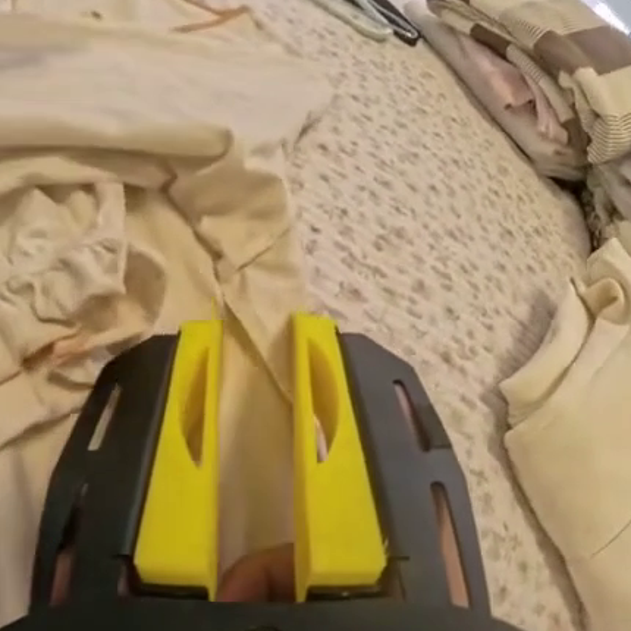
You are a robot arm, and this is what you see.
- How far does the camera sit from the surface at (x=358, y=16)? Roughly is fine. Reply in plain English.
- Depth: 50 cm.
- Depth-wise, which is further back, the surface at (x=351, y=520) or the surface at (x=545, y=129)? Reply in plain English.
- The surface at (x=545, y=129) sits farther back.
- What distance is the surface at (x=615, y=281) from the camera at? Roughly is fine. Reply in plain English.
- I'd say 26 cm.
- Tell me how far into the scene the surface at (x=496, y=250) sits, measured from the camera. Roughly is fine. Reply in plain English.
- 35 cm from the camera.
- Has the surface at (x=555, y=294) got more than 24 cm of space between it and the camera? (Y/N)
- Y
